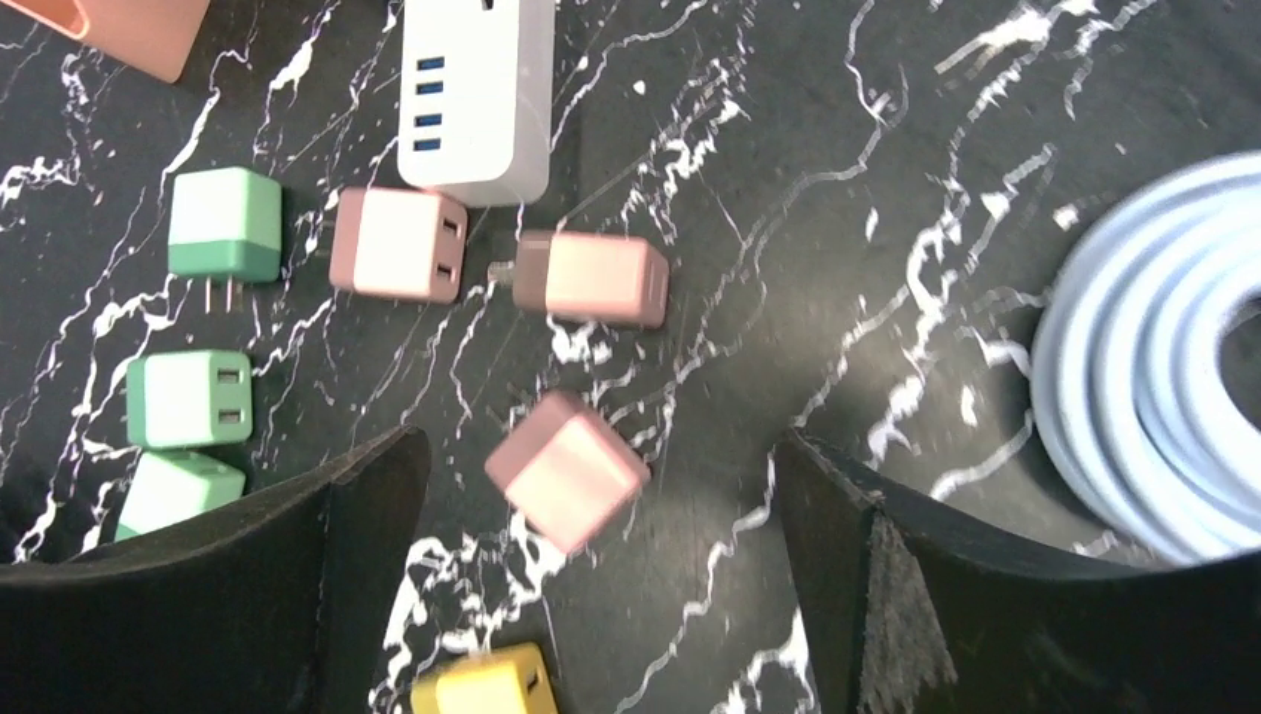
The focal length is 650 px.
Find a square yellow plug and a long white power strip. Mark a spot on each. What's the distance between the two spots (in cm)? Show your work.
Square yellow plug: at (492, 683), depth ≈ 23.0 cm
Long white power strip: at (475, 103), depth ≈ 23.5 cm
Difference across the image ≈ 21.0 cm
Depth difference = 23.5 - 23.0 = 0.5 cm
Total distance = √(difference across the image² + depth difference²) = √(21.0² + 0.5²) = 21.0 cm
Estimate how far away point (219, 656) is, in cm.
7.2
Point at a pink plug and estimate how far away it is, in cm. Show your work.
Pixel: (567, 472)
Opposite edges: (519, 424), (612, 517)
Size in the image = √((612 - 519)² + (517 - 424)²) = 132 px
Physical size ≈ 4.6 cm
Depth = focal length · physical size / size in the image = 650 · 4.6 / 132 = 22.7 cm
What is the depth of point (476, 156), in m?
0.233
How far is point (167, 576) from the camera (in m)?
0.065
